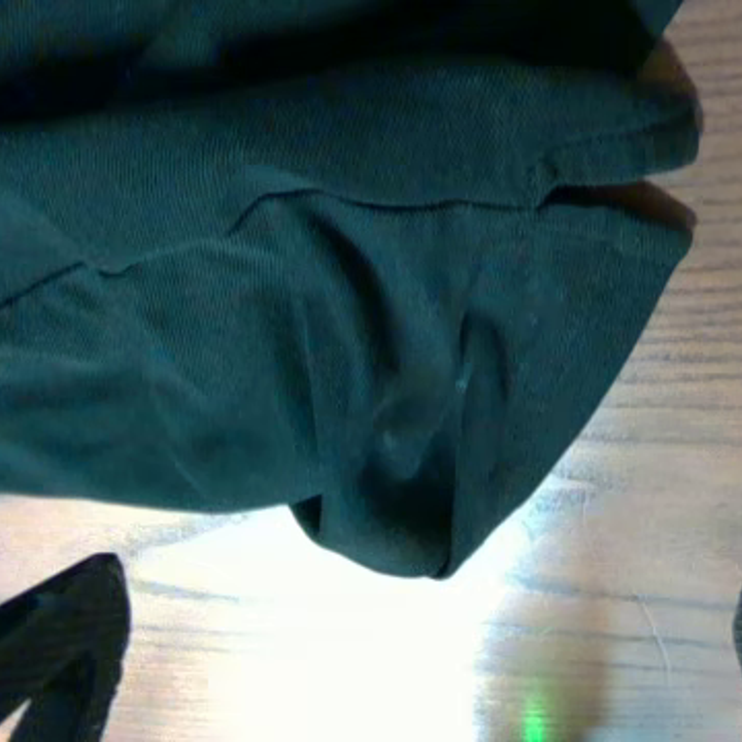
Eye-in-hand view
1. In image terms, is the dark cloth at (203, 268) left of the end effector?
Yes
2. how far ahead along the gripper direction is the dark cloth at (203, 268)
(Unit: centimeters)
8.3
